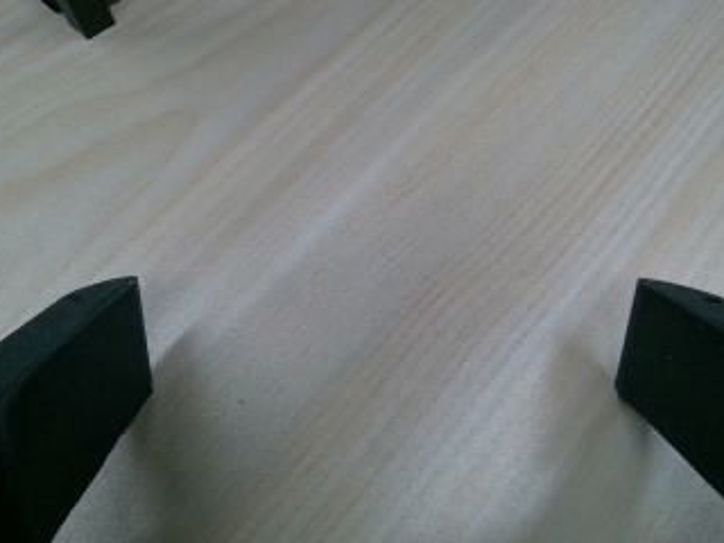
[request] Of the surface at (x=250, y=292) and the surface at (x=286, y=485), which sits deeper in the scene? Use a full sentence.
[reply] In terms of distance to the camera, between the surface at (x=250, y=292) and the surface at (x=286, y=485) the larger belongs to the surface at (x=250, y=292).
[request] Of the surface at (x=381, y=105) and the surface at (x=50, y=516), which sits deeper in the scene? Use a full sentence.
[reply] In terms of distance to the camera, between the surface at (x=381, y=105) and the surface at (x=50, y=516) the larger belongs to the surface at (x=381, y=105).
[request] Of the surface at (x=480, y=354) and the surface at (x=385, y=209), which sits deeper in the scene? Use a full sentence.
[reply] In terms of distance to the camera, between the surface at (x=480, y=354) and the surface at (x=385, y=209) the larger belongs to the surface at (x=385, y=209).
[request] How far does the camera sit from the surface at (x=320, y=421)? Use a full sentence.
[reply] The camera is separated from the surface at (x=320, y=421) by 5.2 inches.
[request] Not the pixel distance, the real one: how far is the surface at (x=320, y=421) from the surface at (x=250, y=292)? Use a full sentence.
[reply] Taking depth into account, the surface at (x=320, y=421) and the surface at (x=250, y=292) are 1.7 inches apart.
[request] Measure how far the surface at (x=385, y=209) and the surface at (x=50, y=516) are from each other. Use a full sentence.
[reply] The real-world distance between the surface at (x=385, y=209) and the surface at (x=50, y=516) is approximately 4.8 inches.
